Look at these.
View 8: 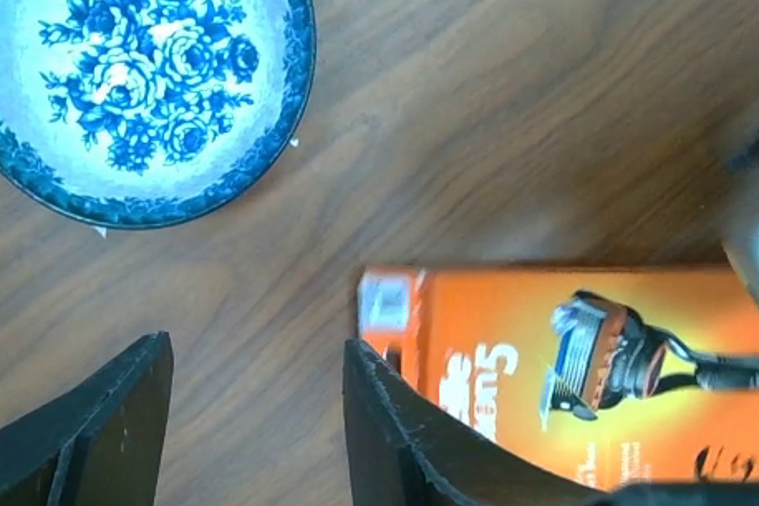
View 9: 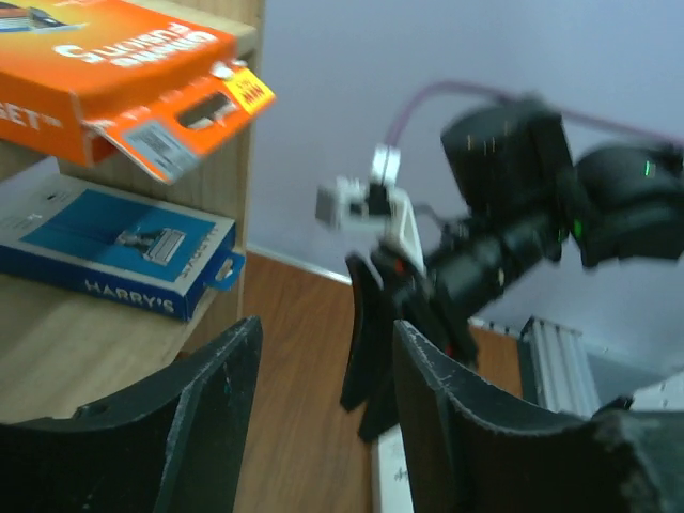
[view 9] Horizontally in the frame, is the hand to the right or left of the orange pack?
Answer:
right
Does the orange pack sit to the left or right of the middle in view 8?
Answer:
right
